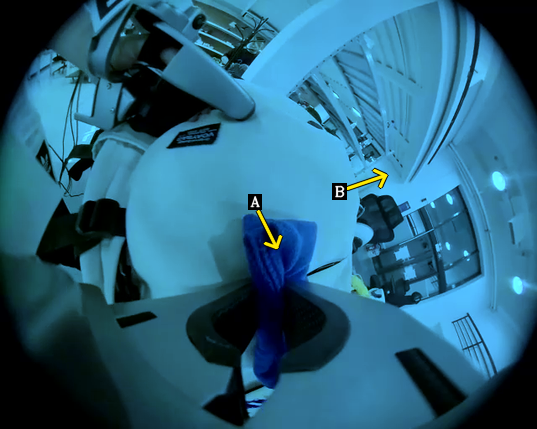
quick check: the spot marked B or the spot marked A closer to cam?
spot marked A
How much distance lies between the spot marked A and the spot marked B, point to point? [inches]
229.3
